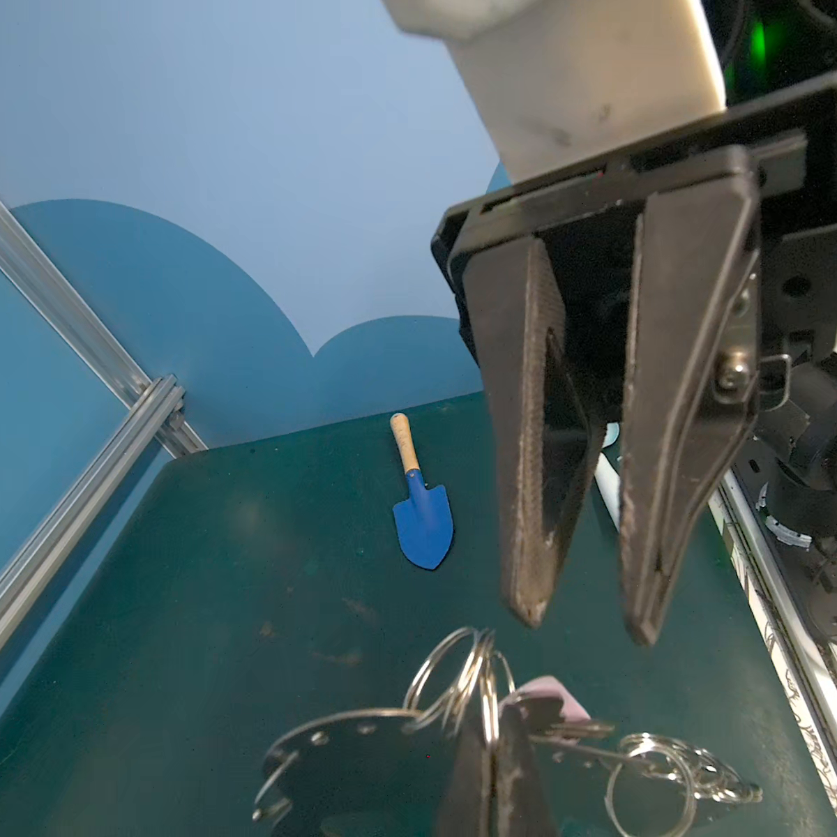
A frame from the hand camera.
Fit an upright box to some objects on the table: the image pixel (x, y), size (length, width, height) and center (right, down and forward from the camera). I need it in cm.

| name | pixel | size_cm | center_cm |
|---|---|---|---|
| blue trowel | [425, 525] | [18.4, 5.7, 2.8] | [-0.3, 7.1, 51.6] |

